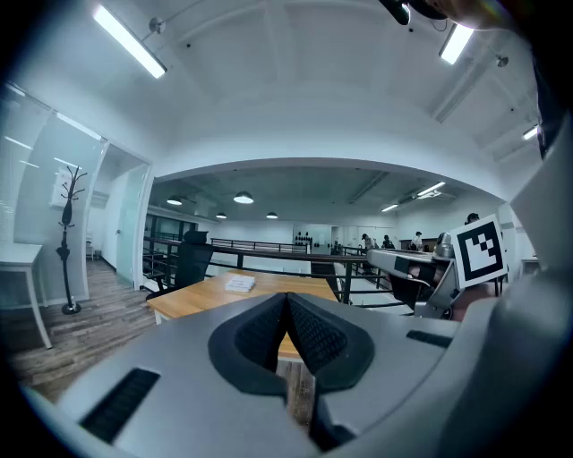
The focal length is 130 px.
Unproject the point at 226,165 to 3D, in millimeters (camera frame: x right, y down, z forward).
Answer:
(-987, -1007, 1940)

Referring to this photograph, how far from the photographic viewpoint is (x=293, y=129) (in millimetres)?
1822

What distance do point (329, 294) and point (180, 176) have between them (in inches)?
123.47

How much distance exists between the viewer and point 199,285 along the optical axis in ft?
2.92

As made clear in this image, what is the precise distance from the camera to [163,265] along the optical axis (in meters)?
1.97

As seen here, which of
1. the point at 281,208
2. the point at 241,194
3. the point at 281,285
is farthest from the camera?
the point at 281,208

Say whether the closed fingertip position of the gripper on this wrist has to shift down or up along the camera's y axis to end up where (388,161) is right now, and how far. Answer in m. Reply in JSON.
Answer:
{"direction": "up", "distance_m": 1.022}

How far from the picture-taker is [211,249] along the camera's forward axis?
155.4 cm

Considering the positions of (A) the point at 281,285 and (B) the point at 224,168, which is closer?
(A) the point at 281,285

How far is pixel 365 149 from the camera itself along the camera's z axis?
64.94 inches

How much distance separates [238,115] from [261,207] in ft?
18.50

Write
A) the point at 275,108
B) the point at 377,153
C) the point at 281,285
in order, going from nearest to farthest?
the point at 281,285 → the point at 377,153 → the point at 275,108

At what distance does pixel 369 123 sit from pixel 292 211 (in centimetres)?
586.6

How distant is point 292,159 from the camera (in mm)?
1797

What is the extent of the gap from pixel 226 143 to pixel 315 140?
1444 millimetres

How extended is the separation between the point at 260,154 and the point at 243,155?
27.5 cm

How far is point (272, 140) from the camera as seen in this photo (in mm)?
1830

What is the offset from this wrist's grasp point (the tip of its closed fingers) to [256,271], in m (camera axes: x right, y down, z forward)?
(-0.406, 0.497, 1.533)

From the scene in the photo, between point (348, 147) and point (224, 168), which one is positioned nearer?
point (348, 147)

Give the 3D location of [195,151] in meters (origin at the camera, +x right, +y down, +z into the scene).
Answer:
(-1.713, -1.422, 2.035)

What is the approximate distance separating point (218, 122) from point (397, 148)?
10.519 ft

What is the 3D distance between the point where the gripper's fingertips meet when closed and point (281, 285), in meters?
1.11

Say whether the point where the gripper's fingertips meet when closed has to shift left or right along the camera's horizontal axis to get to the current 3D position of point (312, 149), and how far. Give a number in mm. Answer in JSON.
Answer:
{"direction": "right", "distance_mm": 339}

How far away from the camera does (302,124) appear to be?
1.82m

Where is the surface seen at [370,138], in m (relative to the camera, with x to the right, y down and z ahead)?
(1.255, -1.379, 1.665)

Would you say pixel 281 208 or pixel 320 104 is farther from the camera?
pixel 281 208

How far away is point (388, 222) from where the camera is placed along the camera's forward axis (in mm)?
6624
